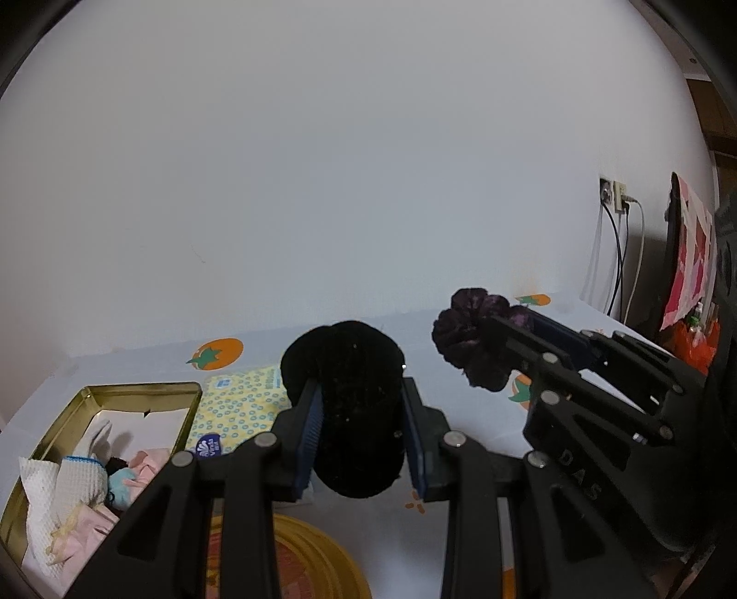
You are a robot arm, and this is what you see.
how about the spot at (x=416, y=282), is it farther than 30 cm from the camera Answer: Yes.
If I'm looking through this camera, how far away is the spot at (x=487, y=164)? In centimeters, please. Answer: About 41.4 cm.
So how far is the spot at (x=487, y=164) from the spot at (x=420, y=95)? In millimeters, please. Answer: It comes to 168 mm.
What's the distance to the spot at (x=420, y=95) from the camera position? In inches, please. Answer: 13.5 in or so.
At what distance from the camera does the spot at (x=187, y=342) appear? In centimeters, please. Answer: Maybe 41.7 cm.
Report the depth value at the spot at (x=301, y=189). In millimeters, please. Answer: Depth: 376 mm.
